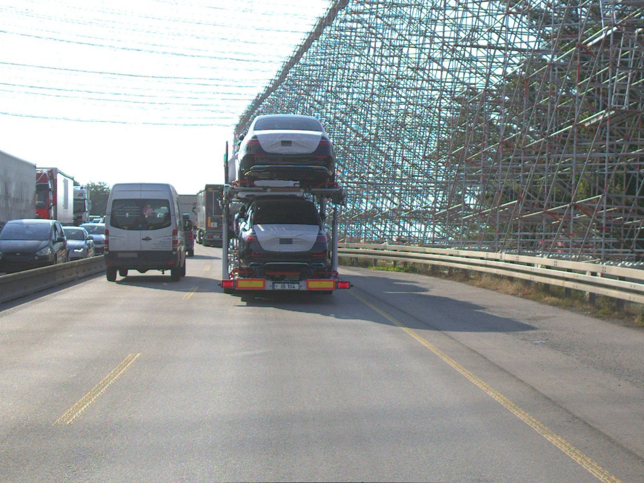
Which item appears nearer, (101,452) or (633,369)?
(101,452)

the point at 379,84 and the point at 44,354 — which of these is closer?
the point at 44,354

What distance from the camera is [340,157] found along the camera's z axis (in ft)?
86.4

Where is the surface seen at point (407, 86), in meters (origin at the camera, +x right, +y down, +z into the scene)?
(3.93, -7.09, 63.60)

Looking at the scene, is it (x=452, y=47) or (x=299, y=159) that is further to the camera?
(x=452, y=47)

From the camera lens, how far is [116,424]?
35.6 ft

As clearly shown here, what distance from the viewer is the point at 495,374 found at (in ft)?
49.3

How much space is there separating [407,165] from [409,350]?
149ft

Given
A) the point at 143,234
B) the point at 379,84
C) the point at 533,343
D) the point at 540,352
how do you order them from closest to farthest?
the point at 540,352
the point at 533,343
the point at 143,234
the point at 379,84

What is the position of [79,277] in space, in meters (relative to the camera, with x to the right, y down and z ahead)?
(-6.19, 0.93, 35.13)

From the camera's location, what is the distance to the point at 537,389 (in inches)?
538

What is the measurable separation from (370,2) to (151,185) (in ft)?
149

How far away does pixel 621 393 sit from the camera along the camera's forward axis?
44.1 ft

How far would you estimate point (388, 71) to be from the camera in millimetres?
69707

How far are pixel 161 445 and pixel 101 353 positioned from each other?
6.97 m

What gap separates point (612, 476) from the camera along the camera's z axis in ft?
29.0

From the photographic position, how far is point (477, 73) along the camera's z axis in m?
58.2

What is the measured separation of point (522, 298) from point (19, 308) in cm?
1121

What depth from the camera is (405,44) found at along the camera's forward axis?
65.9m

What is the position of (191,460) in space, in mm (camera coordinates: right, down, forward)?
(-885, 1474, 9341)

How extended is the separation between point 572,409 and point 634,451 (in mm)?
2180

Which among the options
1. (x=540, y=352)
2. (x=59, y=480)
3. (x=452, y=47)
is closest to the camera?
(x=59, y=480)

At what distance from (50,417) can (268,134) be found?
16.0 m
